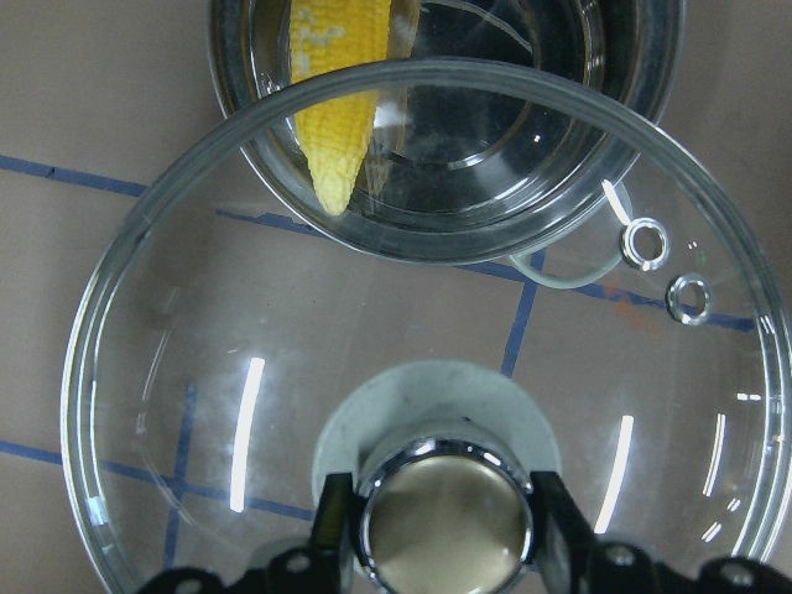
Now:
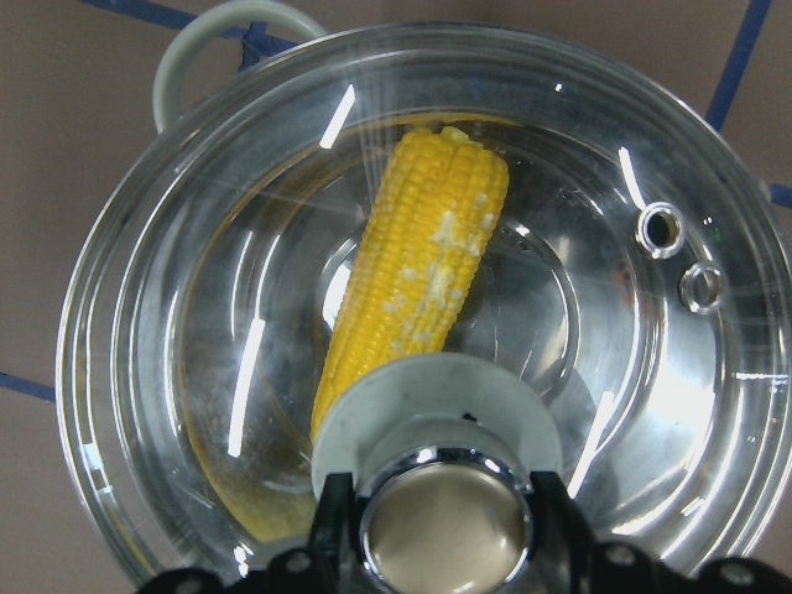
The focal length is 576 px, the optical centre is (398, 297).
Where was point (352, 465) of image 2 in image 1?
moved
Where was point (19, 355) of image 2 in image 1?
[96, 154]
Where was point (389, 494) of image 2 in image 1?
moved
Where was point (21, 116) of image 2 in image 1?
out of view
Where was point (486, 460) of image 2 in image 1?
moved
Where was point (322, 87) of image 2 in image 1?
out of view
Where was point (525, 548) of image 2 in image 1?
moved
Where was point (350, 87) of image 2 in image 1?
out of view
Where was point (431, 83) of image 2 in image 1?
out of view
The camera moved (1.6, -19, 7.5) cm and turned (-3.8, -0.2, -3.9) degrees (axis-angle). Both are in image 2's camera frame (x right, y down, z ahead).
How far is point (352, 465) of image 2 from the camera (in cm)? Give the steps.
In image 1: it moved, so can't triangulate
Depth ~ 15.8 cm
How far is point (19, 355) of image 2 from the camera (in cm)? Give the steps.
In image 1: (96, 154)
Lens distortion: small
With the camera's turn undone = (96, 154) rotated by (3.8, 0.2, 3.9) degrees = (104, 92)
Disparity in y = 92 - 355 = -263 px
Pixels from centre = 92 - 297 = -205 px
Depth = (focal length * move down - pixels from centre * move ahead) / disparity = (576 * (-19) - (-205) * 7.5) / (-263) = (-10944 - (-1537.5)) / (-263) = -9406.5 / (-263) = 35.8 cm
